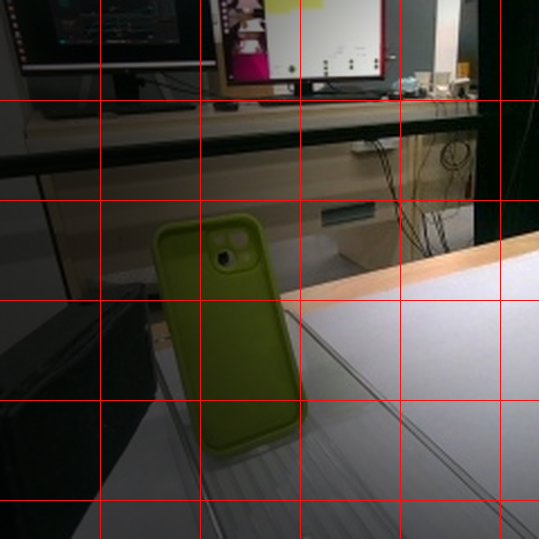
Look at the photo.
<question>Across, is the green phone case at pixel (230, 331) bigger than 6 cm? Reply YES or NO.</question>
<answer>YES</answer>
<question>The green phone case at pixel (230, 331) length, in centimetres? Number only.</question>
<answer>16</answer>
